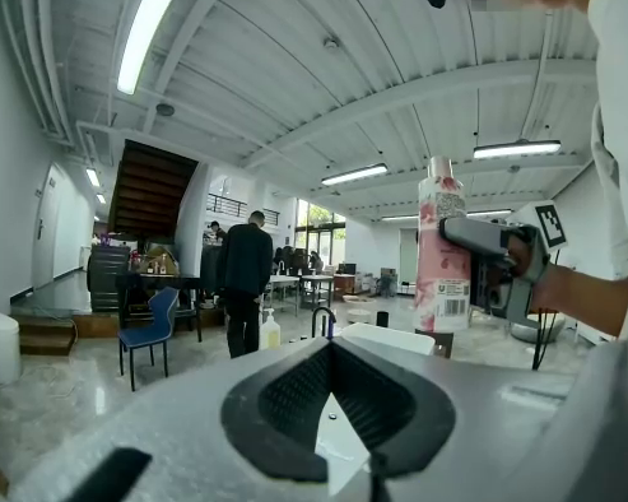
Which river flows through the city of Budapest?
The Danube flows through Budapest.
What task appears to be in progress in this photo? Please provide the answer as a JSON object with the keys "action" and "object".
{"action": "holding up with a gripper", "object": "pink and white bottle"}
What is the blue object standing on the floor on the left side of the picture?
A blue chair
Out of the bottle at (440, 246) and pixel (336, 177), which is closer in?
the bottle at (440, 246)
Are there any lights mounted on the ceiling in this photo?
Yes, there are several long lights mounted on the ceiling.
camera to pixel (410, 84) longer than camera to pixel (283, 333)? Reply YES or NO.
NO
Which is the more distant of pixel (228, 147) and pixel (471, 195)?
pixel (471, 195)
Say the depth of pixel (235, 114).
2.01 metres
